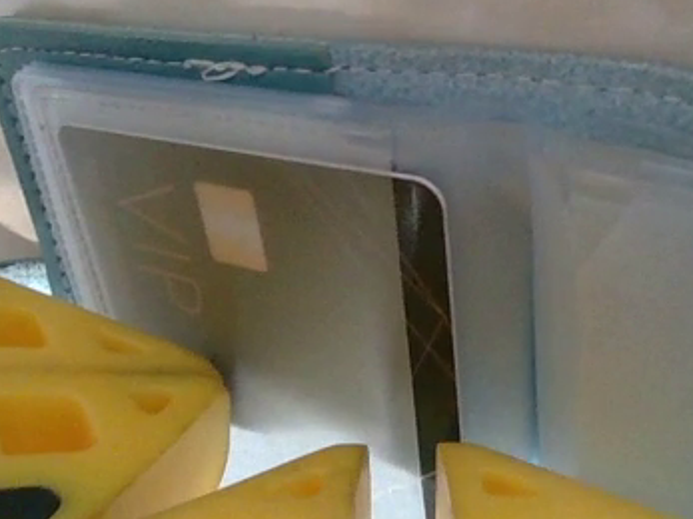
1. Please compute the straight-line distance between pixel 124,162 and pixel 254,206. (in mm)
20 mm
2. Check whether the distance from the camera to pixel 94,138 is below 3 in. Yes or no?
No
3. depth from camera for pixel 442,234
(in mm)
87 mm
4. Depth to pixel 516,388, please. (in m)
0.094 m
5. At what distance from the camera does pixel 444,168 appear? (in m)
0.083 m
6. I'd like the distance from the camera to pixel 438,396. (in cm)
9.8 cm
